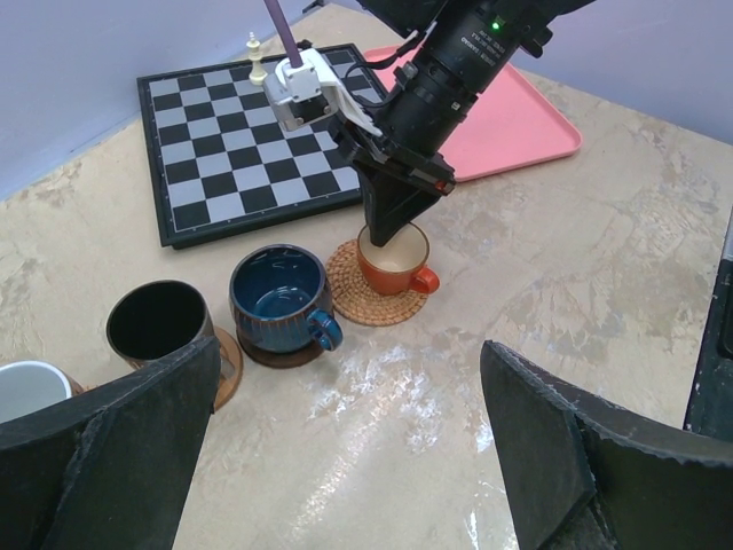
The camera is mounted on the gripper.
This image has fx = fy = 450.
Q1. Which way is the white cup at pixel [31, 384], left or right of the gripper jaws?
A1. left

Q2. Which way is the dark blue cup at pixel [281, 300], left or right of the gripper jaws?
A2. left

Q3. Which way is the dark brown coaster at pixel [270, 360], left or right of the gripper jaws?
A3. left

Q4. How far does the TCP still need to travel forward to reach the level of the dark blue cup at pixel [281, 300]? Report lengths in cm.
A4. 18.1 cm

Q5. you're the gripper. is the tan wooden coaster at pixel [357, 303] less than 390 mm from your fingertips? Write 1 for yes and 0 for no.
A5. 1

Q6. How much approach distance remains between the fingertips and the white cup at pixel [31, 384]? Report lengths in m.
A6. 0.063 m

